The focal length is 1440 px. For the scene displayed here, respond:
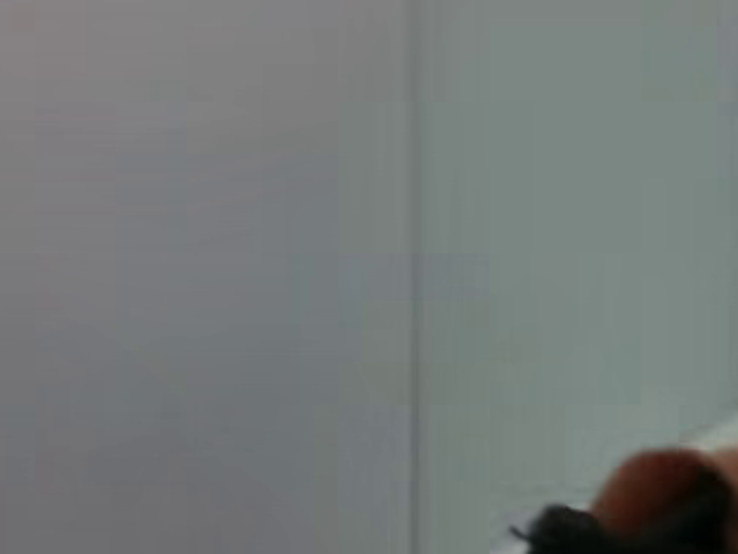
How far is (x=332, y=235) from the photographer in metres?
0.614

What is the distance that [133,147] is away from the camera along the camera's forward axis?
0.530 metres

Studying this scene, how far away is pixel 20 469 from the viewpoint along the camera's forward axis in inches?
20.06

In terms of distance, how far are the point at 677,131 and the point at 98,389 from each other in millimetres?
416

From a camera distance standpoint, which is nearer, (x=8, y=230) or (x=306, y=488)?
(x=8, y=230)

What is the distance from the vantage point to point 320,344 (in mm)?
616

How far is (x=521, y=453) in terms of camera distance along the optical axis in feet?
2.433

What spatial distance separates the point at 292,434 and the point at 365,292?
0.235ft

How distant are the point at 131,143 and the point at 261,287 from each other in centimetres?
8.7

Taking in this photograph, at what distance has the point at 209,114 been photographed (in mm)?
555

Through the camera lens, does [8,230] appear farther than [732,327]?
No

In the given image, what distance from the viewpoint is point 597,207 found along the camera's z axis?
0.767 m

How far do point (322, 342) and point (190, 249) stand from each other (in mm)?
87

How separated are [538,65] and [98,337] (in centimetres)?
28.6

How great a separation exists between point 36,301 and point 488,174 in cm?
25.8

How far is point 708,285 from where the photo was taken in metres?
0.870

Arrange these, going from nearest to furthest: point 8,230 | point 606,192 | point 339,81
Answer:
1. point 8,230
2. point 339,81
3. point 606,192

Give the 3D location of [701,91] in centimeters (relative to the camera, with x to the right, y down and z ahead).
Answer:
(19.2, -10.8, 83.3)

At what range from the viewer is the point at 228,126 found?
1.847ft

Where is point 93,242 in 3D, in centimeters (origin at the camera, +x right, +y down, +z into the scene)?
(-9.7, -1.2, 52.1)

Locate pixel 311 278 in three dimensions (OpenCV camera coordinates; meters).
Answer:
(-0.024, 0.001, 0.607)

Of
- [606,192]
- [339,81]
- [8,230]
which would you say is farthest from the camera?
[606,192]

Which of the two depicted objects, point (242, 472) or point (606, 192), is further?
point (606, 192)
